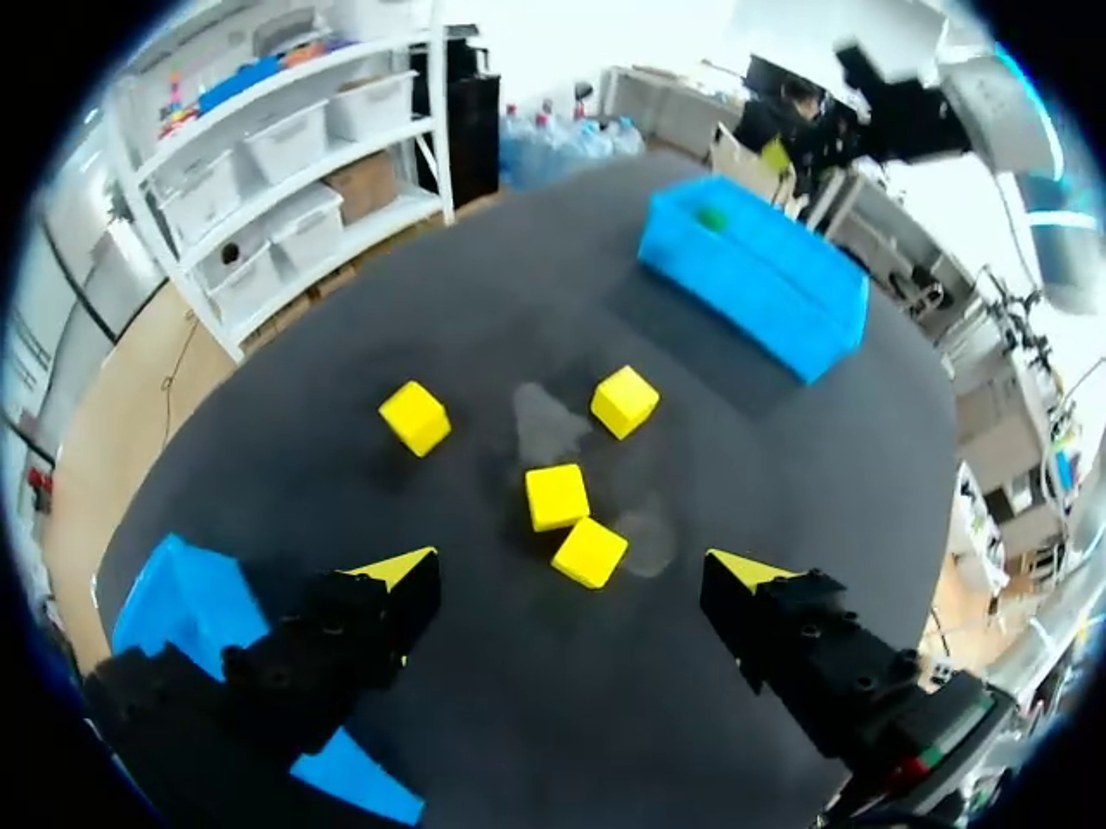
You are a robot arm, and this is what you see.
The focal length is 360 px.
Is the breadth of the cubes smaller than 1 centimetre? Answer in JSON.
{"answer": false}

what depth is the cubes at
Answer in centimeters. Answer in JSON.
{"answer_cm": 19.9}

